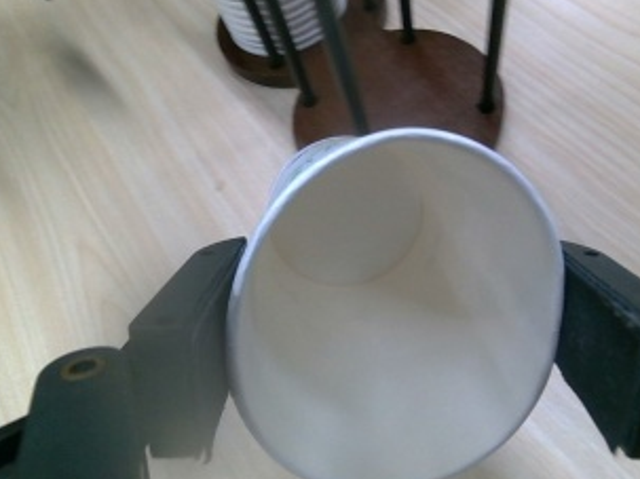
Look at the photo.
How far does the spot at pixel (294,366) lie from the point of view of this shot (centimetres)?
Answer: approx. 10.1 centimeters
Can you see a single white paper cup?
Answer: yes
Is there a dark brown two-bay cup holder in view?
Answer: yes
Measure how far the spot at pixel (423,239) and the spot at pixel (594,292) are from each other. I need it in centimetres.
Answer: approx. 7.4 centimeters
